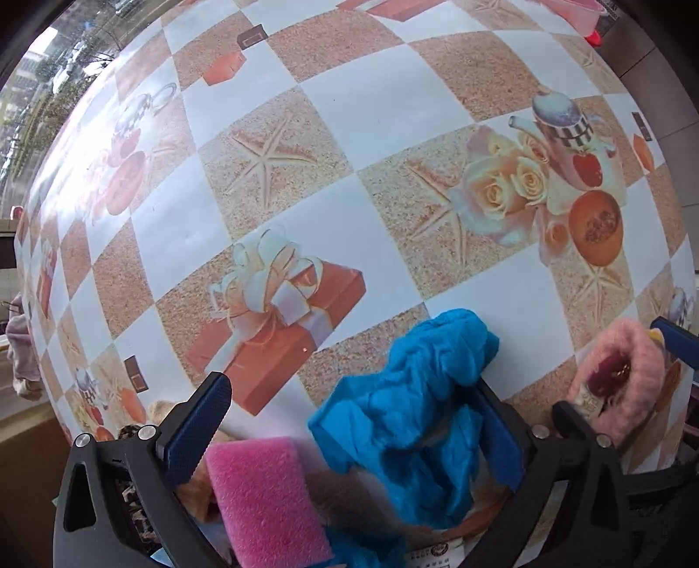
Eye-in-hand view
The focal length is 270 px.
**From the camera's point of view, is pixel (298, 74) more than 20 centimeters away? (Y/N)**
N

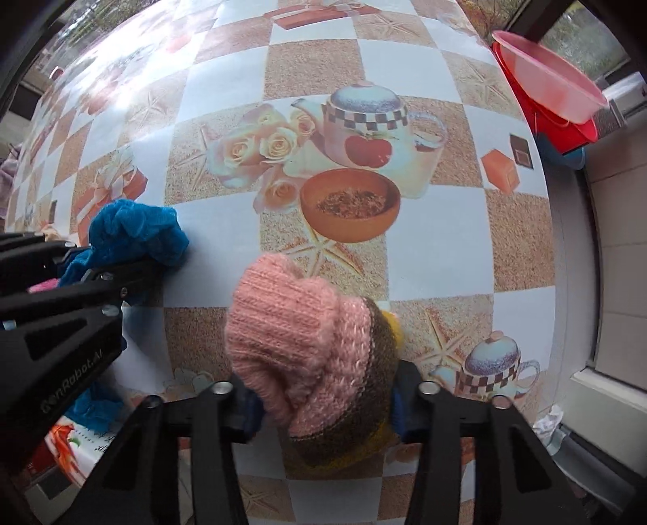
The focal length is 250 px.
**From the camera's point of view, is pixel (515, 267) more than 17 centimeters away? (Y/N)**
N

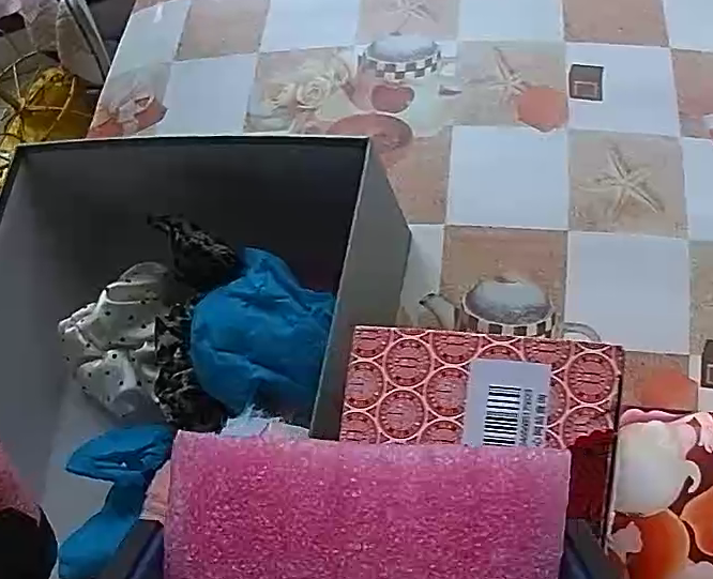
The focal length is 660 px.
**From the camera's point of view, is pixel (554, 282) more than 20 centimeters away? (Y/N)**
Y

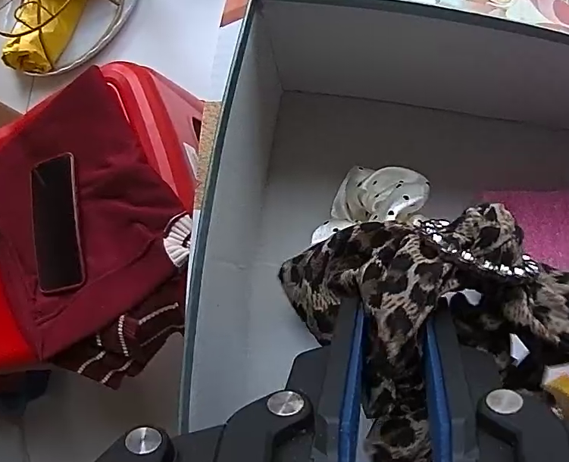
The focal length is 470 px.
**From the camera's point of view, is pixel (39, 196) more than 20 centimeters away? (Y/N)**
Y

